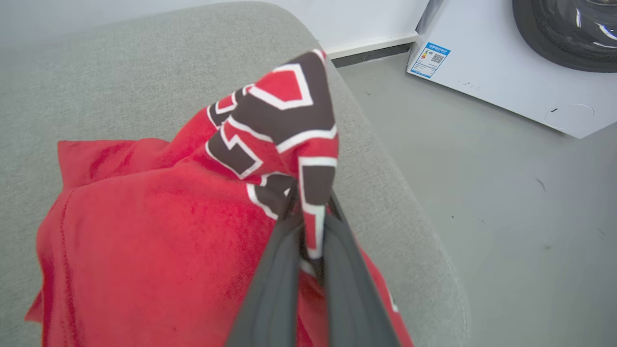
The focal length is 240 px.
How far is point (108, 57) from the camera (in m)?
0.238
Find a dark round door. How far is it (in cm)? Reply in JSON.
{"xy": [564, 33], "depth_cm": 43.1}
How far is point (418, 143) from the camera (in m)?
0.644
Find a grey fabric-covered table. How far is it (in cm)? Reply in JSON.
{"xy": [120, 72], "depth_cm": 22.9}
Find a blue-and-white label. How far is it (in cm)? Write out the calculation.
Pixel: (430, 60)
Endpoints: (419, 74), (439, 46)
Span in pixels = sqrt((439 - 419)^2 + (74 - 46)^2) = 34 px
Physical span ≈ 9.2 cm
Distance = focal length * physical span / span in pixels = 240 * 9.2 / 34 = 64.9 cm
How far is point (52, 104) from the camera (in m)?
0.204
